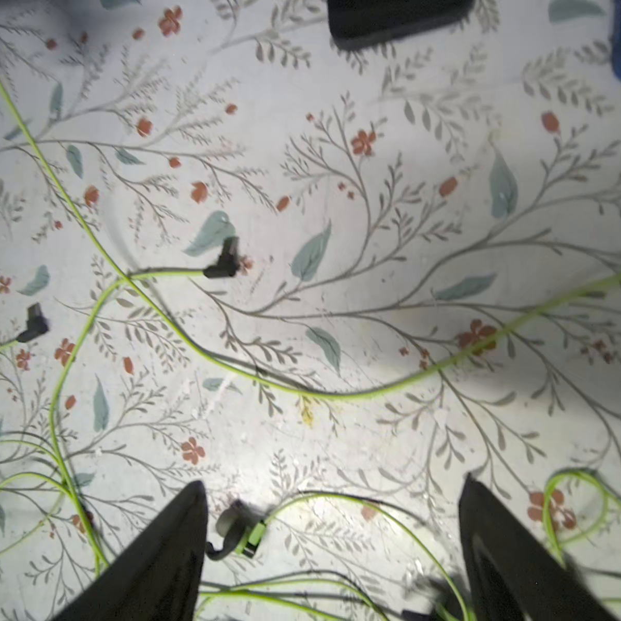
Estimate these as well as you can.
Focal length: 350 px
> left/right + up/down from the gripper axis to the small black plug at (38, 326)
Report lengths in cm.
18.8 centimetres to the left, then 2.0 centimetres down
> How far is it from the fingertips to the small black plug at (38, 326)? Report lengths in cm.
around 22.6 centimetres
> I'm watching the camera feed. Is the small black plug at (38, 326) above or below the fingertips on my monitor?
above
